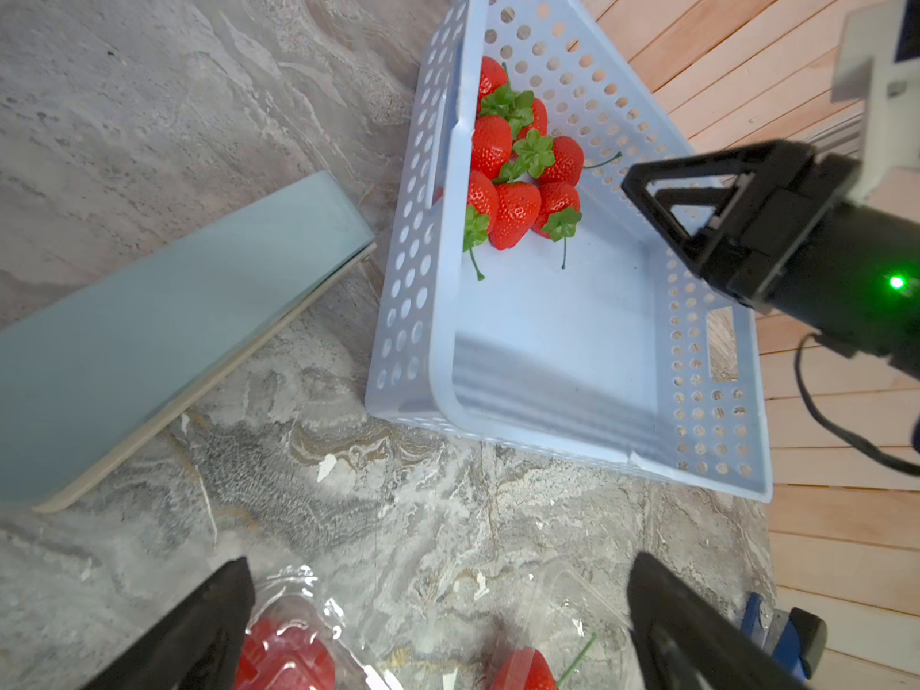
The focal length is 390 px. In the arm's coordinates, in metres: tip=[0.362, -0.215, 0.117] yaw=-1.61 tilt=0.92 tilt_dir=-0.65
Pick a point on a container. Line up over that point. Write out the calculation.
Container: at (595, 363)
Spot straight below the gripper: (304, 519)
Gap right in the image ≈ 0.233 m
Gap up in the image ≈ 0.095 m
Image right, in the arm's axes = (cos(yaw), sin(yaw)) = (cos(-1.61), sin(-1.61)) = (-0.039, -0.999)
Image up, in the arm's axes = (-sin(yaw), cos(yaw)) = (0.999, -0.039)
Move = gap right × image right + gap up × image up = 0.233 × (-0.039, -0.999) + 0.095 × (0.999, -0.039) = (0.086, -0.236) m
Goal = tip + move = (0.362, -0.215) + (0.086, -0.236) = (0.448, -0.451) m
Length of the move = √(0.086² + (-0.236)²) = 0.251 m
Lined up before the move (within 0.02 m)? 0.251 ≥ 0.02, so no
